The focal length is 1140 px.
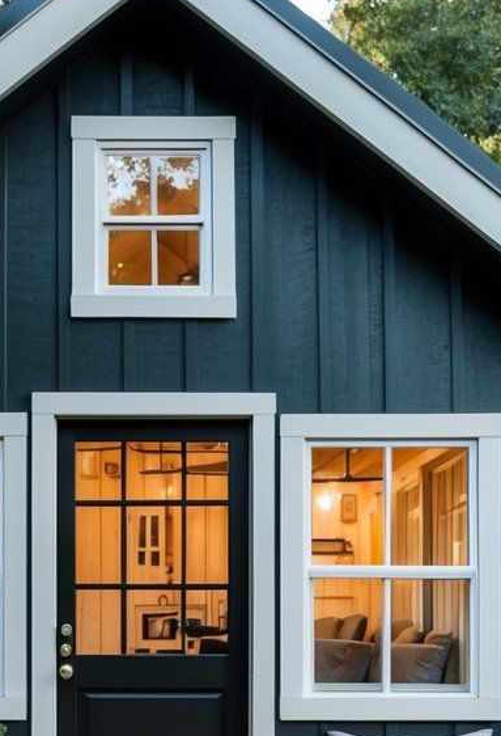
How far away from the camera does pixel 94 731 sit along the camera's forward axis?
5317 mm

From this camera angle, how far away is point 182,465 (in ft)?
18.1

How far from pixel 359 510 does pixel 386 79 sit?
6.63 feet

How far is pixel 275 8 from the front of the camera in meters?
5.34

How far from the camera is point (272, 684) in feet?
17.5

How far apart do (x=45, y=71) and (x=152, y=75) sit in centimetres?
53

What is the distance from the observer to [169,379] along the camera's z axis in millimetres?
5454

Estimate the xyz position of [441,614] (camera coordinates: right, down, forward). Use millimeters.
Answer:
(937, 1217, 5636)

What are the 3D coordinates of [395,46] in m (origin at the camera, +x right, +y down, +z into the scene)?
(2.07, -4.62, 17.10)

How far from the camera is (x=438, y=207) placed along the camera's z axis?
18.1 feet

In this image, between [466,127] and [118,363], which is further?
[466,127]

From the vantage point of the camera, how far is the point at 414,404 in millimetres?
5529

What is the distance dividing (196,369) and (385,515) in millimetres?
1138

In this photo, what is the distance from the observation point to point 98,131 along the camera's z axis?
5.57 meters

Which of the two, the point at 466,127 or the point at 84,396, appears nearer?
the point at 84,396

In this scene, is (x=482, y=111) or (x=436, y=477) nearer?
(x=436, y=477)

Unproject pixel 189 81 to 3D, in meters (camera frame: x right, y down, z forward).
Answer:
(-0.31, -1.39, 5.68)

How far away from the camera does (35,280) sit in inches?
214

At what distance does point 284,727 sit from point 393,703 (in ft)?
1.70

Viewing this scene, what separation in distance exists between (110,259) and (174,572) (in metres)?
1.56

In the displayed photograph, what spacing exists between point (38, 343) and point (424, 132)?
2016 mm
